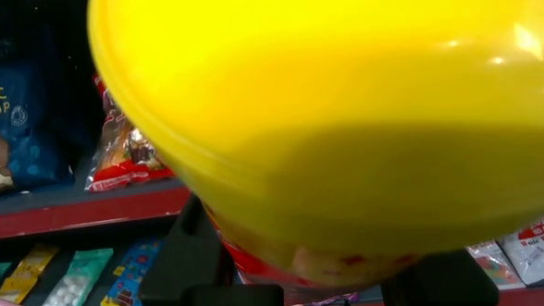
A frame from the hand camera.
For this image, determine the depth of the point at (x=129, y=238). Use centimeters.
97.5 cm
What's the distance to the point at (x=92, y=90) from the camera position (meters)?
0.726 m
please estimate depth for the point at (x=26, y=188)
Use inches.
22.5 in
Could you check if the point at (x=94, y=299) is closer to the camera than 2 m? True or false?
true
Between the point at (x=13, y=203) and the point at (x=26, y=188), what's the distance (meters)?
0.033 m
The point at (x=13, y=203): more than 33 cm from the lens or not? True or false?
true
